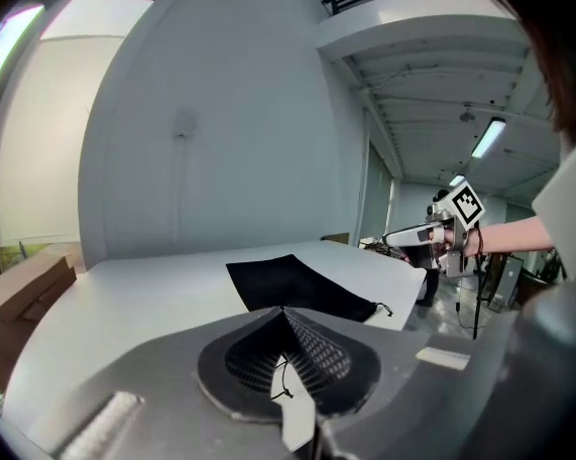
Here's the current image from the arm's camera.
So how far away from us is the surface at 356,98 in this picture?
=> 145 centimeters
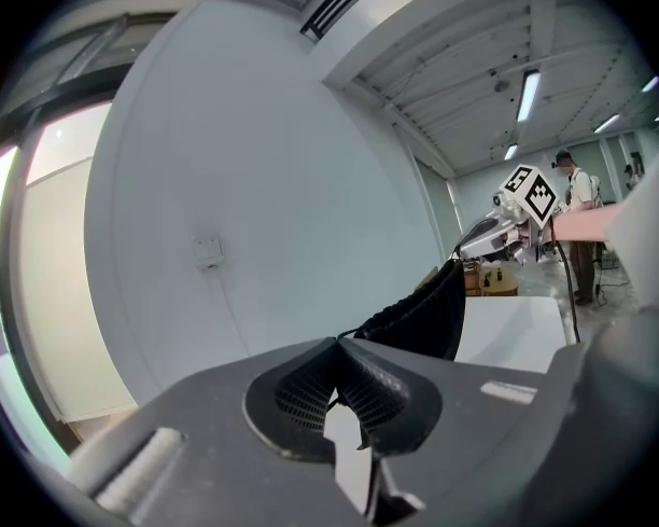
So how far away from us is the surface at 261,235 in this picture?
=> 51 centimeters
